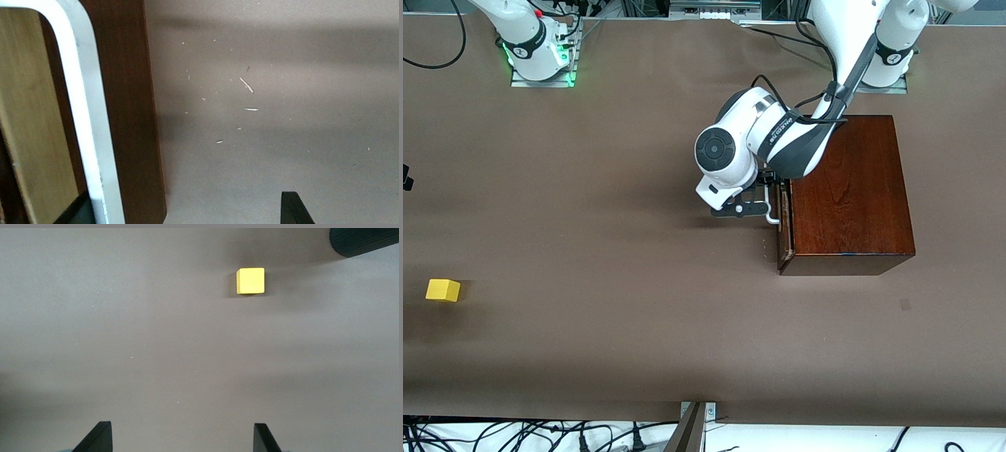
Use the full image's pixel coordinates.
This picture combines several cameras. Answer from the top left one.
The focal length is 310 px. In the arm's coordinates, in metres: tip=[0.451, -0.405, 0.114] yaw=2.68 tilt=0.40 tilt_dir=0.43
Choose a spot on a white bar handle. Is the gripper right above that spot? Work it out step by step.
White bar handle: at (73, 88)
Where the gripper would land: (234, 100)
Offset right in the picture ≈ -0.037 m
Offset up in the picture ≈ 0.072 m
Picture right, in the arm's axes = (cos(yaw), sin(yaw)) = (cos(2.68), sin(2.68)) = (-0.895, 0.445)
Picture up, in the arm's axes = (-sin(yaw), cos(yaw)) = (-0.445, -0.895)
Move = offset right × picture right + offset up × picture up = -0.037 × (-0.895, 0.445) + 0.072 × (-0.445, -0.895) = (0.001, -0.081) m
Target = tip + move = (0.451, -0.405) + (0.001, -0.081) = (0.452, -0.486) m
Distance to move = √(0.001² + (-0.081)²) = 0.081 m
Lined up (within 0.02 m)? 0.081 ≥ 0.02, so no
